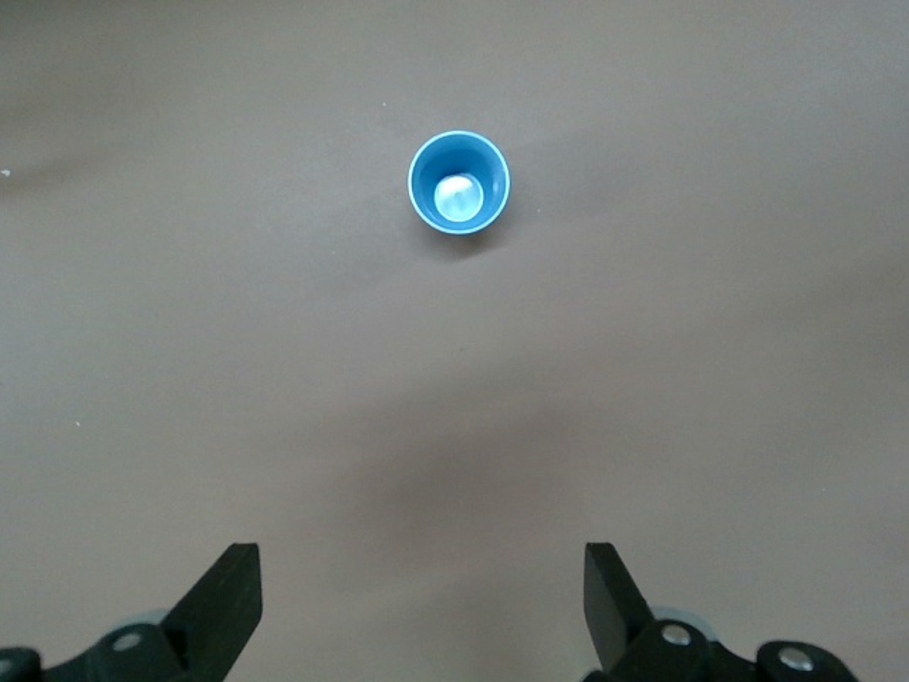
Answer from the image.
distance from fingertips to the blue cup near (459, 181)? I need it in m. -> 0.42m
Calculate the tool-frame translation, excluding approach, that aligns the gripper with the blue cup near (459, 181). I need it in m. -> right 0.01m, up 0.19m
